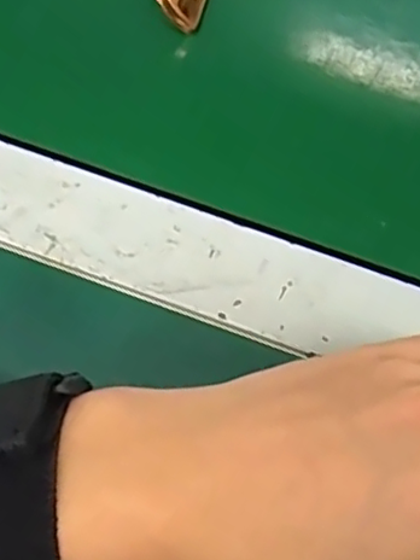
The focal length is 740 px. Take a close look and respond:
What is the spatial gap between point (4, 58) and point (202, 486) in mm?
508

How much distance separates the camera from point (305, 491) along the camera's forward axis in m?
0.18

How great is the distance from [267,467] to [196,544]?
0.082 ft

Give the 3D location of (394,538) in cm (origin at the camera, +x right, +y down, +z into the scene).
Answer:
(4.5, 6.3, 17.3)

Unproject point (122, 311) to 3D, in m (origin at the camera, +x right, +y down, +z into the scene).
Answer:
(-0.032, 0.013, 0.281)

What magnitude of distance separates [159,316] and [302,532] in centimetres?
12.3

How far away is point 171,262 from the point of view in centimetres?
28.9

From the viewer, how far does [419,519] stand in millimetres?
171

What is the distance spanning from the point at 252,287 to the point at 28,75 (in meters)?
0.41

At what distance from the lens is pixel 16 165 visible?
309 millimetres

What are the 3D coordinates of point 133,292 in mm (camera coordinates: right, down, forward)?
(-28, 5, 285)

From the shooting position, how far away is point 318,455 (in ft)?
0.59

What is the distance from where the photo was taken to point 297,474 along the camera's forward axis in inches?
7.02

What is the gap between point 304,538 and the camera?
17.4cm

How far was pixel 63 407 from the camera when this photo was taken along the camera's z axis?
20.0cm

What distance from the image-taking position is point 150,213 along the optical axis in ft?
0.98

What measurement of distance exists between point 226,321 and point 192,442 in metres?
0.09

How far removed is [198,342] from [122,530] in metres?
0.11
